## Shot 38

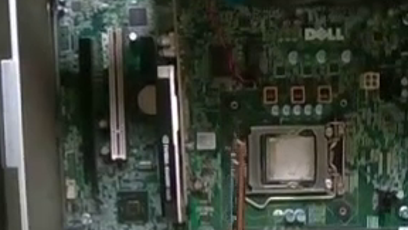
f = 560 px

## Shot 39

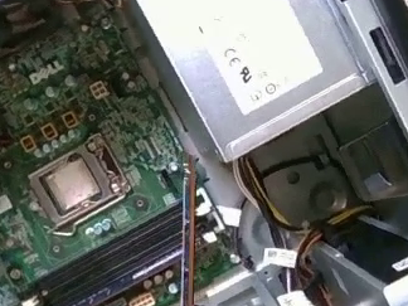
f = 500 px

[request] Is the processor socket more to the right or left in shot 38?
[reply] Right
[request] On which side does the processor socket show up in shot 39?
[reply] Left
